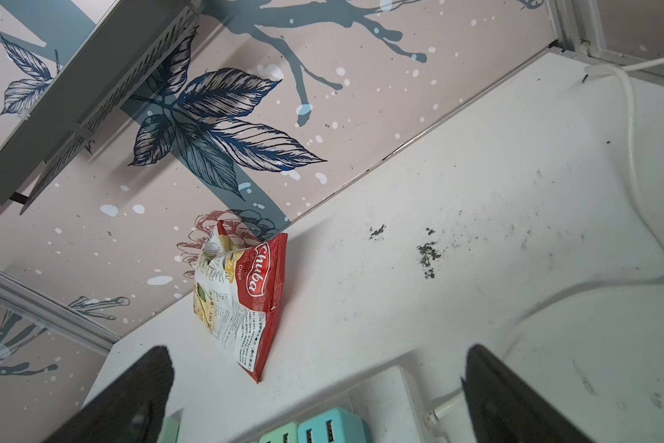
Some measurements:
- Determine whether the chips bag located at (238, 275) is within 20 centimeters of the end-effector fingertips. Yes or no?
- No.
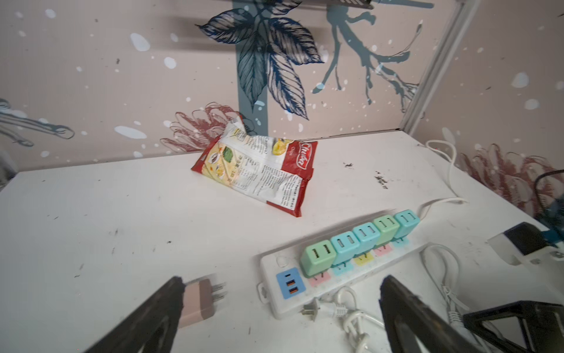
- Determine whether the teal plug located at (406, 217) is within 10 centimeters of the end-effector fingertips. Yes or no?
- No.
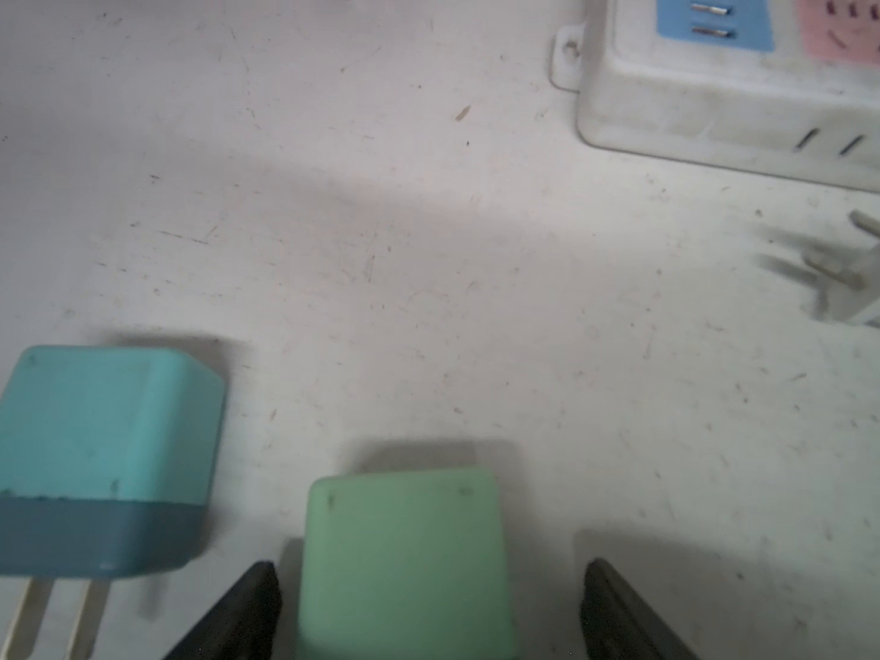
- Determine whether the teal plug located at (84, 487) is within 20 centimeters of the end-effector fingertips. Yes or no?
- Yes.
